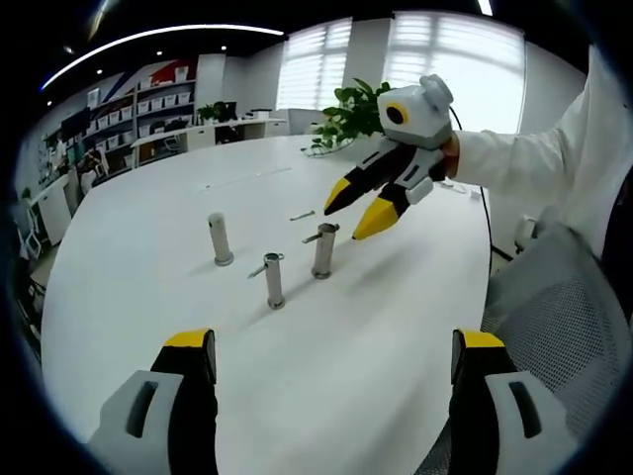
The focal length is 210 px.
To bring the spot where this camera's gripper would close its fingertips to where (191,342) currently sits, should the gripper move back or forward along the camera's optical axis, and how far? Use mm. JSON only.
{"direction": "back", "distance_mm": 41}

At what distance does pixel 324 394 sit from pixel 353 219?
0.300 meters

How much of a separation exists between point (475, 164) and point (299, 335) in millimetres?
288

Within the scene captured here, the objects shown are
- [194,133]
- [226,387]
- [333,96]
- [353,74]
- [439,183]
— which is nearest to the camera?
[226,387]

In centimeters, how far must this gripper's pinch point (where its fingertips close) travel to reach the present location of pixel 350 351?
7.7

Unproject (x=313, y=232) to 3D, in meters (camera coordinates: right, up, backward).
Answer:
(-0.026, 0.015, -0.331)

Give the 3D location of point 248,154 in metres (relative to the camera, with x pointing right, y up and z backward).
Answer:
(-0.312, 0.334, -0.717)

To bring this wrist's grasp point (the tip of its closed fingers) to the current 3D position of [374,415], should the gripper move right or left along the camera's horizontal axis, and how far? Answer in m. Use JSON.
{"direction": "right", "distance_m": 0.033}

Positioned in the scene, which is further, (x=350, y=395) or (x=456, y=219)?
(x=456, y=219)

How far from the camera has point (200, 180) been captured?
474 mm

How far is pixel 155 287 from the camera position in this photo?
19.0 cm

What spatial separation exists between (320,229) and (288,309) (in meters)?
0.091

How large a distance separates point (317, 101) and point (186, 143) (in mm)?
2151

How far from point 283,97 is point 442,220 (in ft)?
13.688

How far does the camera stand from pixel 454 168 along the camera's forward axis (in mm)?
223

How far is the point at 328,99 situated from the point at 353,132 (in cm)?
269.8

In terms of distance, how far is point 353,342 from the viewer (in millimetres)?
184

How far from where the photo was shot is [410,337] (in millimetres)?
192

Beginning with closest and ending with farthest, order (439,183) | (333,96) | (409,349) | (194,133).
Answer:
(409,349)
(439,183)
(194,133)
(333,96)

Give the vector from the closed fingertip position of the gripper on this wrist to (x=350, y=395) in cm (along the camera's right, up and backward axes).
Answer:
(1.4, -7.1, -2.5)

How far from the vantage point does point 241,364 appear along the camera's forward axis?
149mm

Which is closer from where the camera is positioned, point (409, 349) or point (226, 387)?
point (226, 387)

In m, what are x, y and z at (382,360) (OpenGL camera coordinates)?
(0.050, -0.113, -0.170)

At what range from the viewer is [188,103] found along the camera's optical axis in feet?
10.477

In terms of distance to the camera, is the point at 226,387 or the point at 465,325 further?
the point at 465,325

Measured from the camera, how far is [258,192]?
17.09 inches

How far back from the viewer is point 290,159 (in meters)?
0.683
